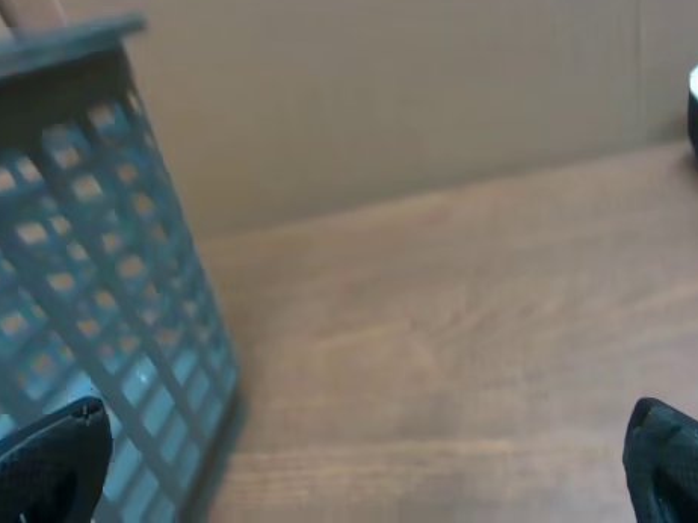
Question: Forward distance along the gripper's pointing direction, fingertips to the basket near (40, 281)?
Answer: That'd be 10.3 centimeters.

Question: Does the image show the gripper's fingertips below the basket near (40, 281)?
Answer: Yes.

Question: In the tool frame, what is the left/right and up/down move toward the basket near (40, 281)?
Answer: It's 13.1 centimeters left and 2.7 centimeters down.

